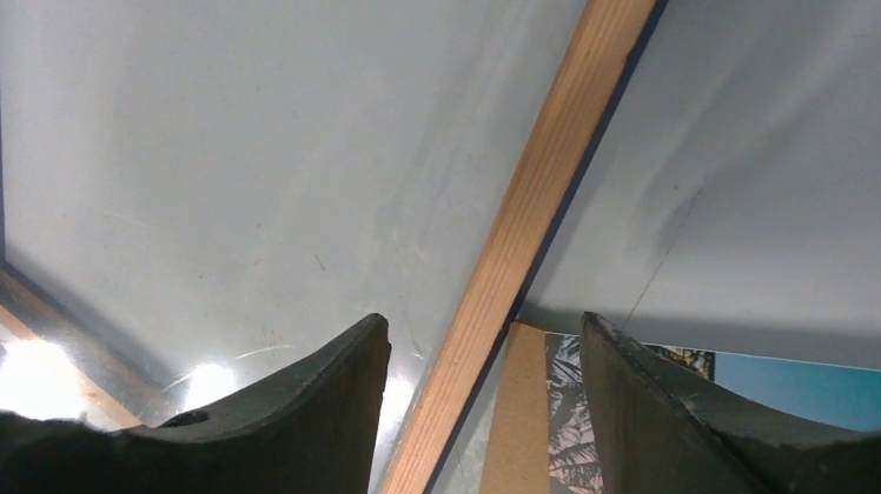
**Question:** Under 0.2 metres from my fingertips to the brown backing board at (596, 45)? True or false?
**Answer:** True

